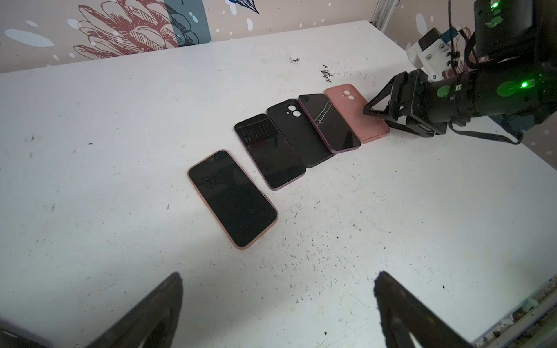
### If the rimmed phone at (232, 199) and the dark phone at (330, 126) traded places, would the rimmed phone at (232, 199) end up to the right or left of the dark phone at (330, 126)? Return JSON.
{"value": "right"}

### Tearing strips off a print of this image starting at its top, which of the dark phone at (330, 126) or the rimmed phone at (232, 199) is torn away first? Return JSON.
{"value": "the dark phone"}

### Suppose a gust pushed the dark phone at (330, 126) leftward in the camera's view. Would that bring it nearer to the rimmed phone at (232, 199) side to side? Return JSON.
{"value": "yes"}

